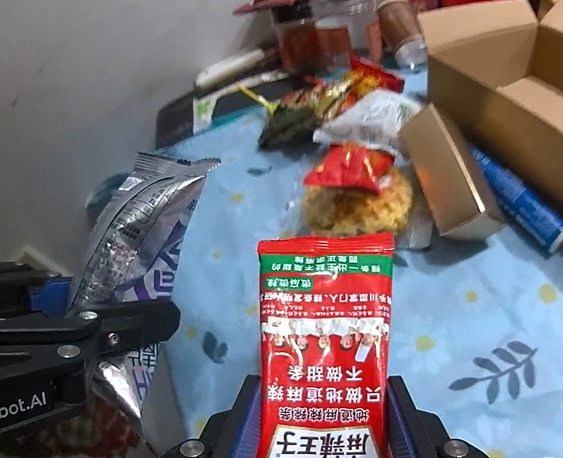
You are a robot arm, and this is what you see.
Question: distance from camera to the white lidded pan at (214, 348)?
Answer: not in frame

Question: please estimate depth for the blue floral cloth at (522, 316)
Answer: 7.0 in

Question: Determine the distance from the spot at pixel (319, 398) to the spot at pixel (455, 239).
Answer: 6.3 in

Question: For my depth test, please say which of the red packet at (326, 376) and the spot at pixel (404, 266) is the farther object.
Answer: the spot at pixel (404, 266)

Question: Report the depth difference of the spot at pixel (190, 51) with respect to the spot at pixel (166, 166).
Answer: 13.8 in

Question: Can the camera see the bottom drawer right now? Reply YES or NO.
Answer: NO

